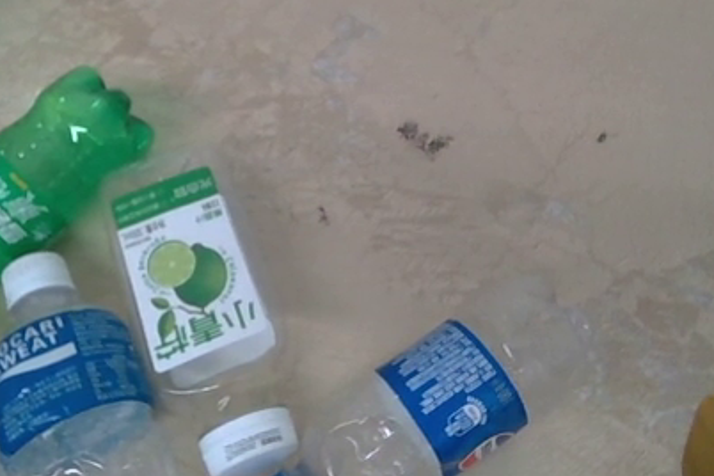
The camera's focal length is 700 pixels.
If the blue-labelled bottle @ (428, 412) were packed so it is in the same image column as the white cap @ (38, 274), would that mean pushing it left? Yes
After rotating the picture a whole turn, is the white cap @ (38, 274) on the right or left of the lime-labelled bottle @ (189, 285)? Left
From the camera's view, which of the two is not the leftmost: the blue-labelled bottle @ (428, 412) or the lime-labelled bottle @ (189, 285)? The blue-labelled bottle
